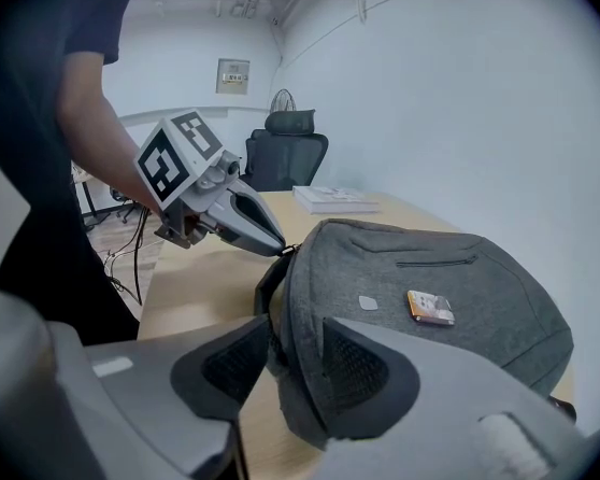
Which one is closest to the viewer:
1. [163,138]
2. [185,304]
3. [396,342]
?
[396,342]

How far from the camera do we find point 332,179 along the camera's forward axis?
127.0 cm

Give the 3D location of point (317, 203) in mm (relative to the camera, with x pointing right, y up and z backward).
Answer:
(49, 100, -444)

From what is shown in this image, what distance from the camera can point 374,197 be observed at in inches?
28.78

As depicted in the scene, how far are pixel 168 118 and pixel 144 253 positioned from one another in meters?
1.760

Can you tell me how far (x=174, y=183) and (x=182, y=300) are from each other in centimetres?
14.4

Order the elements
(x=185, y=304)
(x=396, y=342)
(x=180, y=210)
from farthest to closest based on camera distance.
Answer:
(x=185, y=304) → (x=180, y=210) → (x=396, y=342)

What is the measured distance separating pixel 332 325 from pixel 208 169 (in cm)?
18.5

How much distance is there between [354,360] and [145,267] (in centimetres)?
166.1

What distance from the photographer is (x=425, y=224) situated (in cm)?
50.5

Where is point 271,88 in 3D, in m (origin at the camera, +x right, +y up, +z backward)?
(-0.396, 2.180, -1.822)

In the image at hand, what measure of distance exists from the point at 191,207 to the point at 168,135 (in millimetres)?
68

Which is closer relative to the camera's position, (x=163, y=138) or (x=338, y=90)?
(x=163, y=138)

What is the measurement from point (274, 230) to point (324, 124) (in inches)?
56.47

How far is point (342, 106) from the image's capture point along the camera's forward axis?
1.012 m

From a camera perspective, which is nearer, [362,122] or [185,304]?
[185,304]

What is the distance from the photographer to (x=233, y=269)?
0.770ft

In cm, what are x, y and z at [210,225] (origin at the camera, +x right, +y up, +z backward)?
(-10.0, 1.6, -16.7)

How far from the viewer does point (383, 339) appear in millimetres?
65

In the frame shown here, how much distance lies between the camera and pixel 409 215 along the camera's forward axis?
21.98 inches

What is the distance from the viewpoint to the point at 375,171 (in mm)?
918

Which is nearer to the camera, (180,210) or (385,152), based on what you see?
(180,210)

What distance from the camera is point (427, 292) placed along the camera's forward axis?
161 millimetres
